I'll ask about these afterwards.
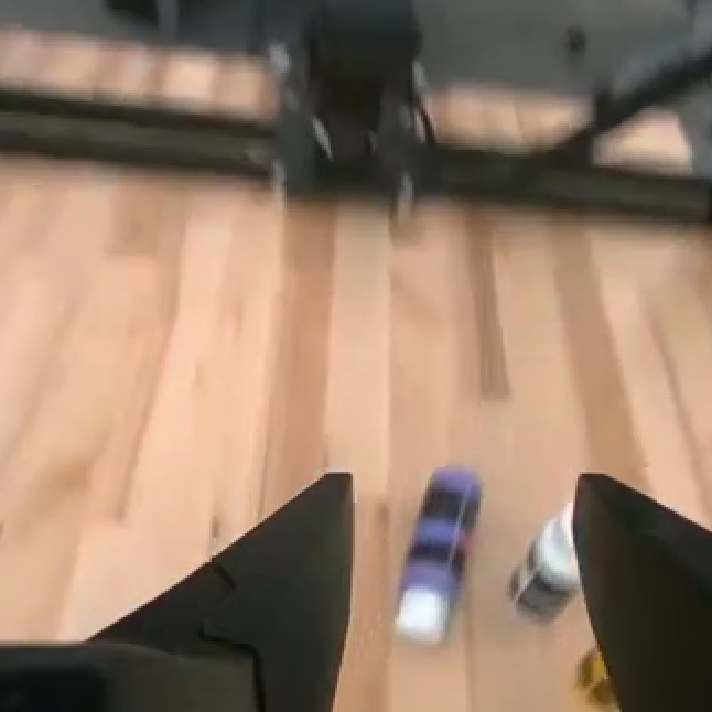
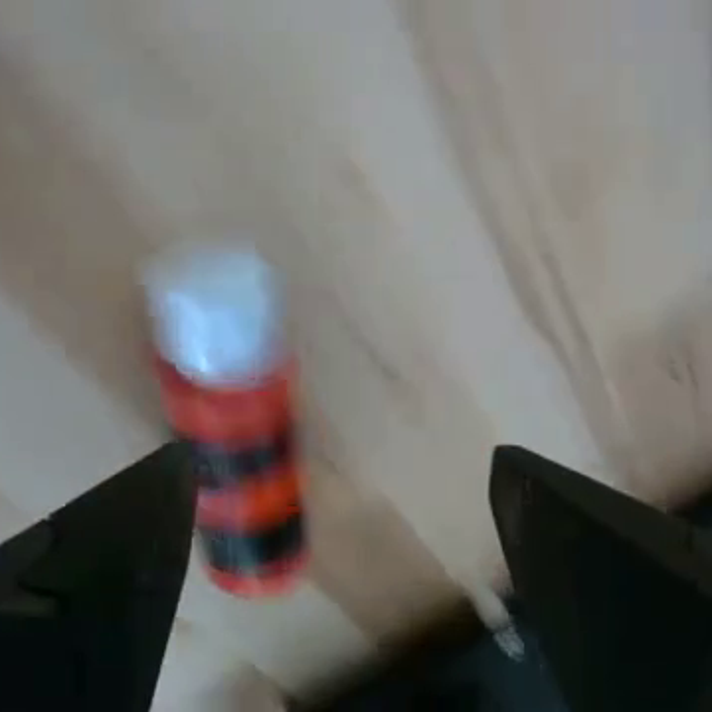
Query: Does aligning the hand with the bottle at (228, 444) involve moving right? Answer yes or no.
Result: no
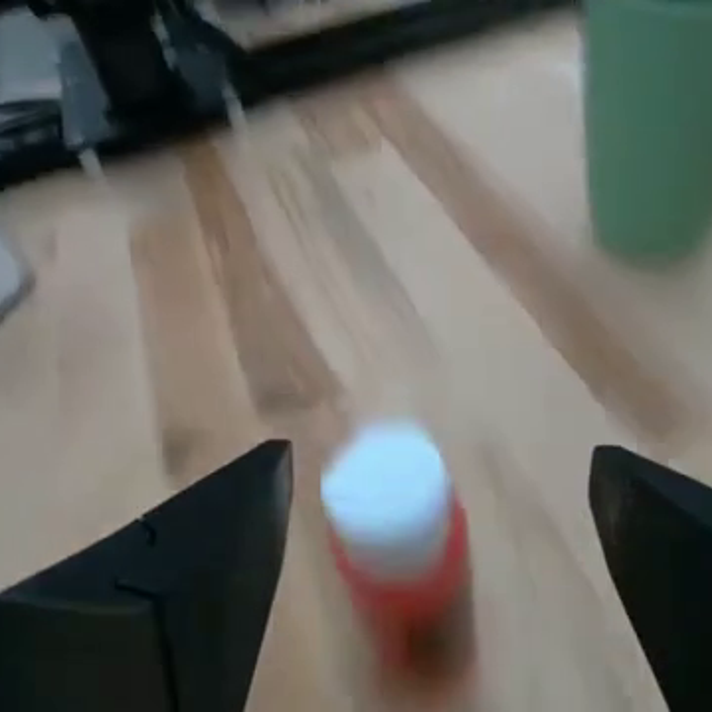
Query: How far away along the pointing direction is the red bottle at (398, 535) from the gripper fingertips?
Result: 1.2 cm
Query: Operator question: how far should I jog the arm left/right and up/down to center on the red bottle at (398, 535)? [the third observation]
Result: 0.8 cm to the left / 2.2 cm down
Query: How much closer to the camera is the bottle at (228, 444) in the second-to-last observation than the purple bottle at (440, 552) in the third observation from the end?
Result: 23.3 cm
